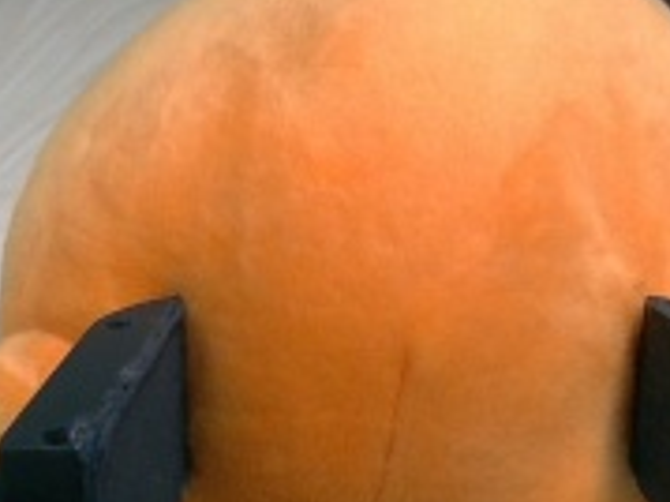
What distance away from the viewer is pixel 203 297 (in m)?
0.091

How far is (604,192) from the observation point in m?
0.091

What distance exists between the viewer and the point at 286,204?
0.088 m

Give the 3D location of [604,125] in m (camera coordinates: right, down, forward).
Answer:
(0.030, -0.014, 0.092)

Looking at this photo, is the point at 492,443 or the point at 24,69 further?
the point at 24,69

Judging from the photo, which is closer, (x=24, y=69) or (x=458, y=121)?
(x=458, y=121)

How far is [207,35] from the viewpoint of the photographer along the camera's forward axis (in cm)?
9.8

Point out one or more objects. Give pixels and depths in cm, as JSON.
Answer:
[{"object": "orange round plush toy", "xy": [409, 230], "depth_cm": 8.7}]

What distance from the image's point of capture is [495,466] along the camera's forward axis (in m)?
0.087

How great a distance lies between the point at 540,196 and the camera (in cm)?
8.9

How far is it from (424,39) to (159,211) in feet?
0.116

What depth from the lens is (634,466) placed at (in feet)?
0.300

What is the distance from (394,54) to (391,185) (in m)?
0.015

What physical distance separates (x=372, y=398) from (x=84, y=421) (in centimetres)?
3.3

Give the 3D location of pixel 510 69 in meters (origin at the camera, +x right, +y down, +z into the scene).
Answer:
(0.019, -0.020, 0.091)

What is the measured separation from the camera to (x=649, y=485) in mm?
88

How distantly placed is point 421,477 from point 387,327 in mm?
17
